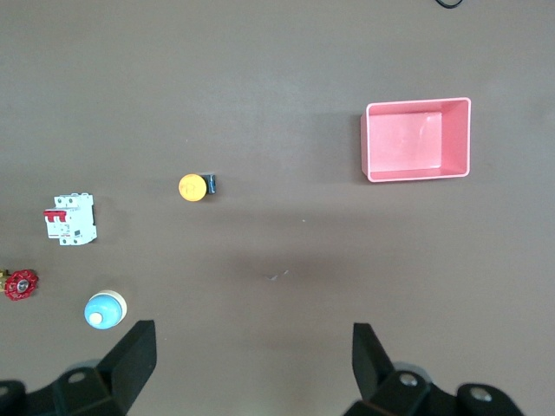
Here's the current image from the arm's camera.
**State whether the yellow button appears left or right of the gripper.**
Left

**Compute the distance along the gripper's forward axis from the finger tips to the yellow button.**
Roughly 32 centimeters

